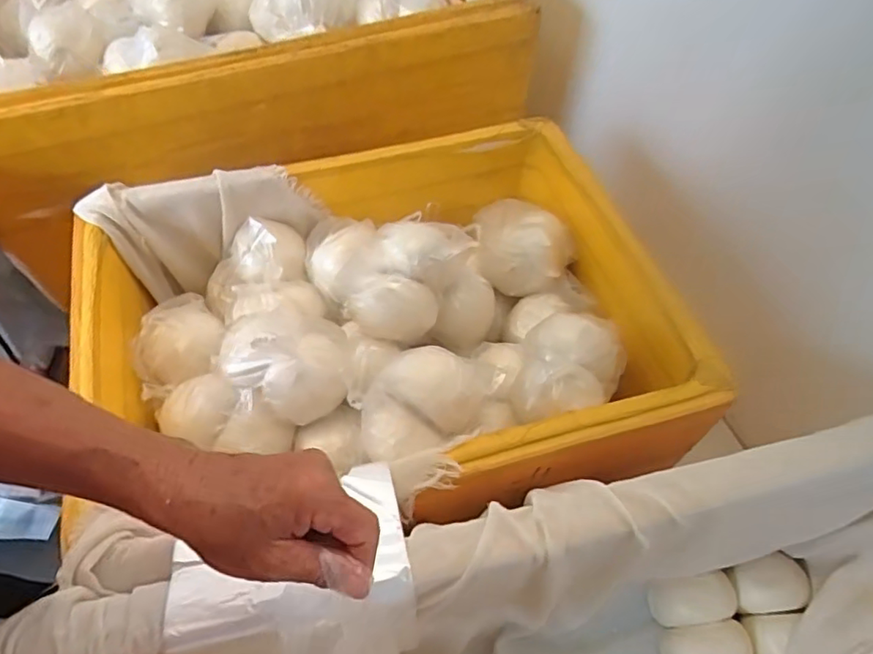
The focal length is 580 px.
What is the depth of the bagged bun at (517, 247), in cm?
70.3
